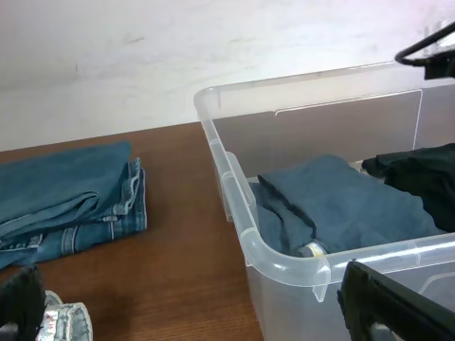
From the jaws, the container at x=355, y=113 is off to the right as seen in the photo.
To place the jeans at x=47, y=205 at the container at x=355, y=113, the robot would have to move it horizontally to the right in the image.
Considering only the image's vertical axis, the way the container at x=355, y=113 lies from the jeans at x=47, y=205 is up.
